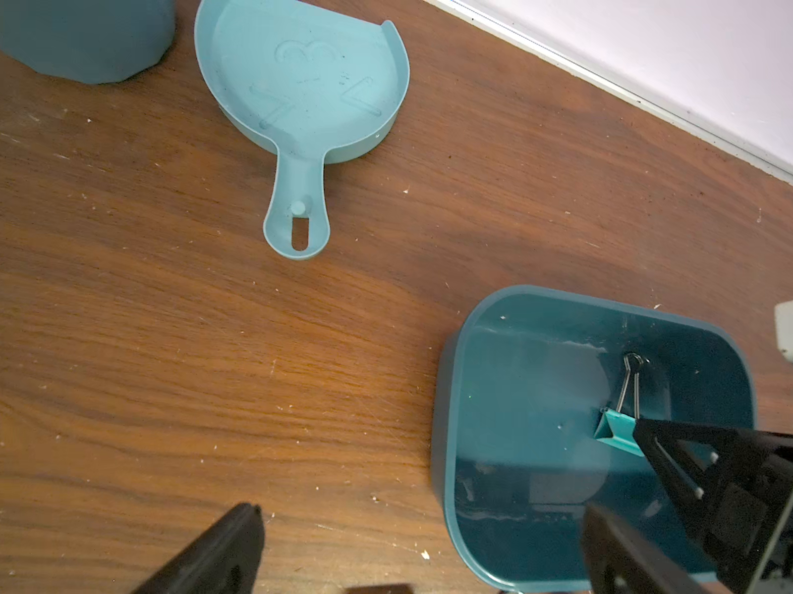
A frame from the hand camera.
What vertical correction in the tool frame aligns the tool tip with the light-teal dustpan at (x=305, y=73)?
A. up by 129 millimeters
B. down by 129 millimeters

A

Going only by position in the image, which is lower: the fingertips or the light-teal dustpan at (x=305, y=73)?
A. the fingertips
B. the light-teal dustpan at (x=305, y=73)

A

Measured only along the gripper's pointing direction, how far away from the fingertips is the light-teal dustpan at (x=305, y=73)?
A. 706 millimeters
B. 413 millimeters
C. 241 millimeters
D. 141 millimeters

C

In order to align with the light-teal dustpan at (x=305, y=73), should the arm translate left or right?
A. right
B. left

B

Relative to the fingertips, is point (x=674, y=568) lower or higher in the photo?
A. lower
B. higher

A

